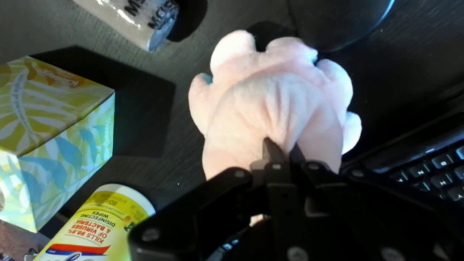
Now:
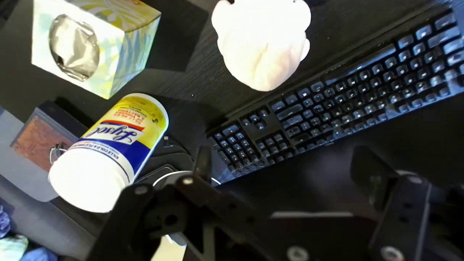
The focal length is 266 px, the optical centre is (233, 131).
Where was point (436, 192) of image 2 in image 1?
on the gripper
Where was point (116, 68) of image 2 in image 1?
[29, 198]
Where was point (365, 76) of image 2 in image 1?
[443, 162]
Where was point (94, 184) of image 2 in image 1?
out of view
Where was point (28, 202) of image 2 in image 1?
out of view
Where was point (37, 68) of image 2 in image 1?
hidden
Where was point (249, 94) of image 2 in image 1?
hidden
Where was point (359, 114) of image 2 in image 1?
hidden
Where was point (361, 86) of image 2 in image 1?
[436, 179]
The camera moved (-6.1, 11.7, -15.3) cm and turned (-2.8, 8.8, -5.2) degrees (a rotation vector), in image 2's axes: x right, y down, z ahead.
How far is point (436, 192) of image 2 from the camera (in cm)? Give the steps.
Match in image 1: it moves with the camera, so can't triangulate
Estimated depth ≈ 11.5 cm
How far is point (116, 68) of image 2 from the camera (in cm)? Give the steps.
Match in image 1: (29, 198)
Lens distortion: small
Without the rotation = (29, 198) rotated by (2.8, -8.8, 5.2) degrees = (-48, 170)
Parallax in x = -48 - 116 = -164 px
Pixels from centre = -48 - 233 = -281 px
Depth = (focal length × move right - pixels from centre × move ahead) / parallax = (266 × (-6.1) - (-281) × (-15.3)) / (-164) = (-1622.6 - 4299.3) / (-164) = -5921.9 / (-164) = 36.1 cm
